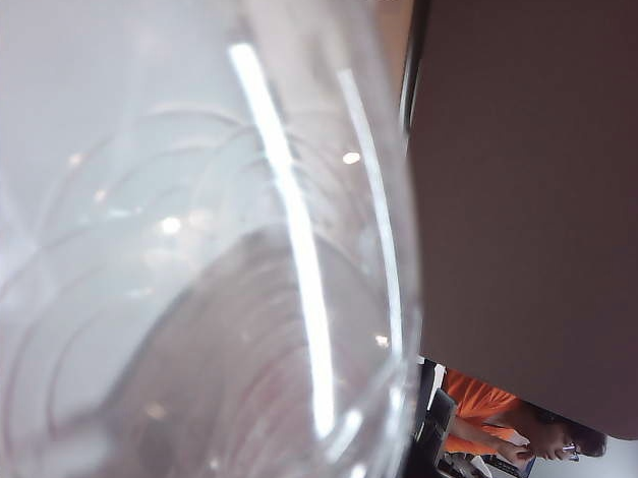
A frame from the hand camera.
I'm trying to tell which is farther from the camera, point (567, 408) or point (475, 56).
point (567, 408)

Report the point-to-point distance between point (484, 223) and point (453, 341). Give it in millimetres. Digits only.
166

How far does the camera sit from point (529, 247)? Give it in millimetres. Digits only.
482

Could you check which is nearer to the camera, point (453, 341) or point (512, 155)?
point (512, 155)

